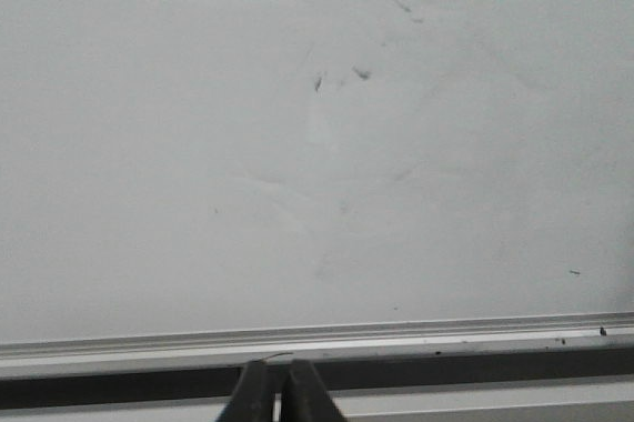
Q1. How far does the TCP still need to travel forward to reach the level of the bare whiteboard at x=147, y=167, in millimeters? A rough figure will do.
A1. 123 mm

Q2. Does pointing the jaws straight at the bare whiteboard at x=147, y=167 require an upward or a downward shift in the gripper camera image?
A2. up

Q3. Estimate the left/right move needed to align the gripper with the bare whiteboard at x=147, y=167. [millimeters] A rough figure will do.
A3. left by 52 mm

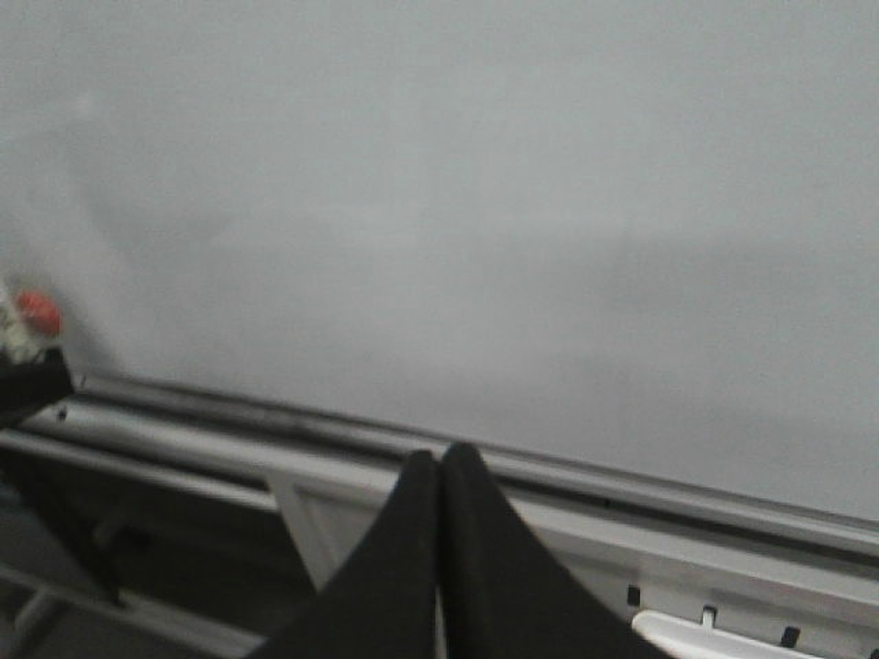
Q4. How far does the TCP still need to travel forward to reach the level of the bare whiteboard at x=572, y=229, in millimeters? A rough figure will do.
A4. 136 mm

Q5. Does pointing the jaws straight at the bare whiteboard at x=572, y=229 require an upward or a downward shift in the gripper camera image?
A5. up

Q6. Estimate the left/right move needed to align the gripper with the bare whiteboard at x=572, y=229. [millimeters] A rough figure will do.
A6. right by 47 mm

